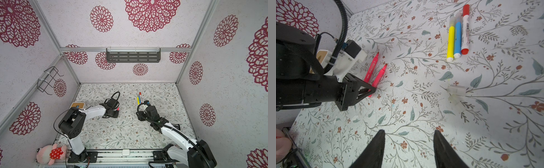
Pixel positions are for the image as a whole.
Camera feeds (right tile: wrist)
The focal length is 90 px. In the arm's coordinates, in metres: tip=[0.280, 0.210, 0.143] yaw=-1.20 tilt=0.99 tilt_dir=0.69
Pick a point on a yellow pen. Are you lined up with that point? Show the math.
Yellow pen: at (450, 42)
Going straight down, the gripper lands at: (434, 132)
Gap right in the picture: about 0.069 m
Gap up in the picture: about 0.194 m
Picture right, in the arm's axes = (cos(yaw), sin(yaw)) = (cos(-1.20), sin(-1.20)) = (0.362, -0.932)
Picture up, in the arm's axes = (-sin(yaw), cos(yaw)) = (0.932, 0.362)
Move = gap right * picture right + gap up * picture up = 0.069 * (0.362, -0.932) + 0.194 * (0.932, 0.362) = (0.206, 0.006) m
New position = tip + move = (0.280, 0.210) + (0.206, 0.006) = (0.486, 0.216) m
Distance to move = sqrt(0.206^2 + 0.006^2) = 0.206 m
Lined up (within 0.02 m)? 0.206 >= 0.02, so no
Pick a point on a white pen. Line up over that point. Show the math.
White pen: at (465, 33)
Going straight down, the gripper lands at: (434, 132)
Gap right in the picture: about 0.105 m
Gap up in the picture: about 0.203 m
Picture right, in the arm's axes = (cos(yaw), sin(yaw)) = (cos(-1.20), sin(-1.20)) = (0.362, -0.932)
Picture up, in the arm's axes = (-sin(yaw), cos(yaw)) = (0.932, 0.362)
Move = gap right * picture right + gap up * picture up = 0.105 * (0.362, -0.932) + 0.203 * (0.932, 0.362) = (0.227, -0.024) m
New position = tip + move = (0.280, 0.210) + (0.227, -0.024) = (0.507, 0.186) m
Distance to move = sqrt(0.227^2 + (-0.024)^2) = 0.228 m
Lined up before the move (within 0.02 m)? 0.228 >= 0.02, so no
